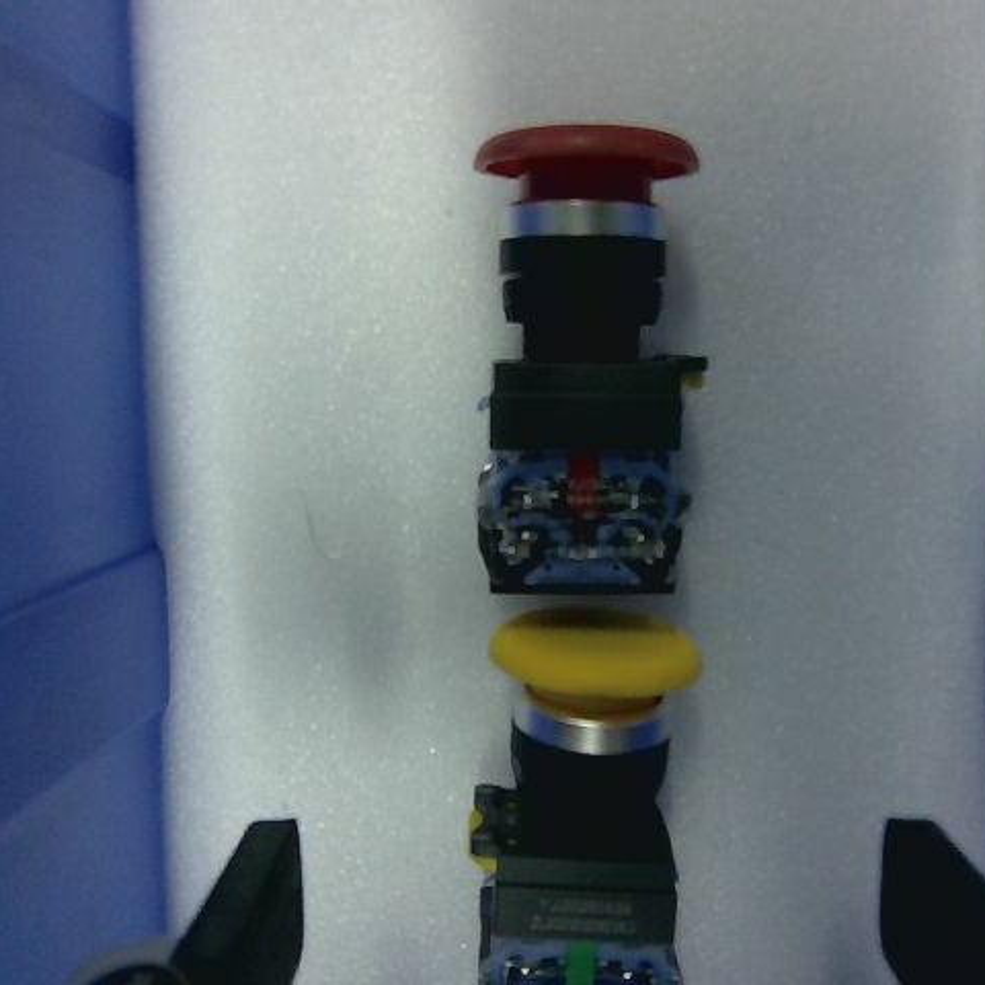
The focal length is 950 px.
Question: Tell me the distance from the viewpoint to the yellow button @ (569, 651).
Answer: 17.2 centimeters.

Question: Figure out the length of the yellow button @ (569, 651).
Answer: 3.9 centimeters.

